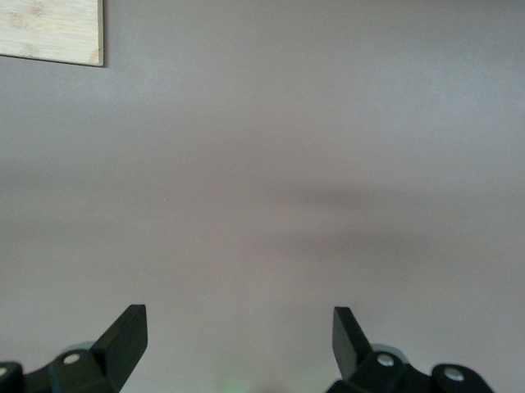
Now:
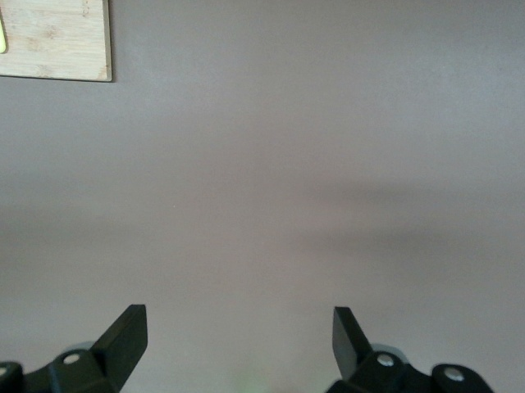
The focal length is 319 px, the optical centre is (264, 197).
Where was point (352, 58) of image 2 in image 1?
[349, 58]
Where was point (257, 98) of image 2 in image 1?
[254, 92]
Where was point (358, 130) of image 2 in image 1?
[352, 129]
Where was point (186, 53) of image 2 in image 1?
[183, 42]
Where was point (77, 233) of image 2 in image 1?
[58, 225]
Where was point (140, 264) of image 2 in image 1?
[126, 257]
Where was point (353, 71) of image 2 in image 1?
[350, 71]
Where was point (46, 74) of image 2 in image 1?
[30, 54]
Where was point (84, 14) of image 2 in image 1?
out of view
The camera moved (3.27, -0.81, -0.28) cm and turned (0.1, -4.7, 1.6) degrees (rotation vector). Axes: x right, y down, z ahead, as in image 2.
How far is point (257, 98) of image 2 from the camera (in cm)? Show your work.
In image 1: (254, 92)
Lens distortion: small
Corrected for the turn = (254, 92) rotated by (-0.1, 4.7, -1.6) degrees = (277, 93)
Shift in x = 277 - 257 = 20 px
Pixels from centre = 277 - 264 = 13 px
Depth = (focal length × move right - pixels from centre × move ahead) / shift = (319 × 3.27 - 13 × (-0.28)) / 20 = (1043.13 - (-3.64)) / 20 = 1046.77 / 20 = 52.3 cm
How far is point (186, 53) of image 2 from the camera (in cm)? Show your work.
In image 1: (183, 42)
Lens distortion: small
Corrected for the turn = (183, 42) rotated by (-0.1, 4.7, -1.6) degrees = (206, 47)
Shift in x = 206 - 186 = 20 px
Pixels from centre = 206 - 264 = -58 px
Depth = (focal length × move right - pixels from centre × move ahead) / shift = (319 × 3.27 - (-58) × (-0.28)) / 20 = (1043.13 - 16.24) / 20 = 1026.89 / 20 = 51.3 cm
